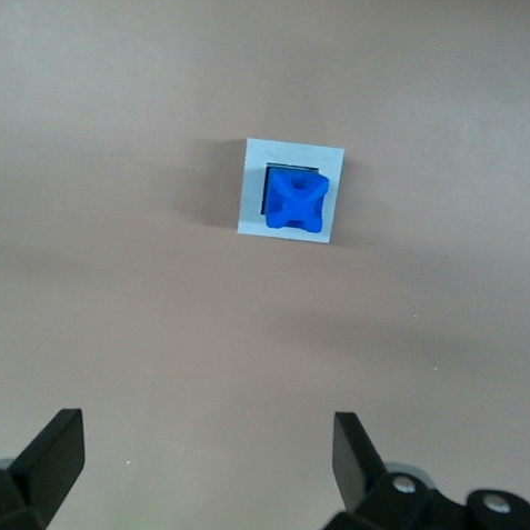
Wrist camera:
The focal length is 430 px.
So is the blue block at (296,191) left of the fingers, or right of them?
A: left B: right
B: right
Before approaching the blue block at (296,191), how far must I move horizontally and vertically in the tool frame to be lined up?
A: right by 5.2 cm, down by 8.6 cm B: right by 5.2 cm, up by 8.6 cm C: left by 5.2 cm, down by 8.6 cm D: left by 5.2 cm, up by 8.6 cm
B: right by 5.2 cm, up by 8.6 cm
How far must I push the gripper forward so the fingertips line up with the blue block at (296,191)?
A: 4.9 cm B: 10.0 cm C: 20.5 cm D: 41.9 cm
C: 20.5 cm
